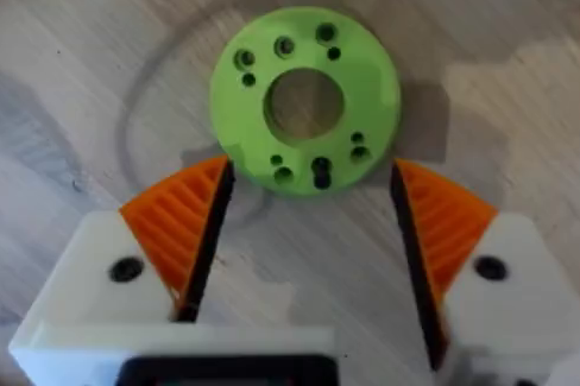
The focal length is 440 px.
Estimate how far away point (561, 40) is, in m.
0.201
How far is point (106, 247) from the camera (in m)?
0.159
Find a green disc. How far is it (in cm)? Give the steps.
Pixel: (300, 37)
Endpoints: (210, 101), (399, 101)
Size in pixels = 399 - 210 = 189 px
Real size ≈ 8.6 cm
Distance from the camera = focal length * real size / size in pixels = 440 * 8.6 / 189 = 20.0 cm
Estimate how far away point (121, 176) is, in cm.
23.7
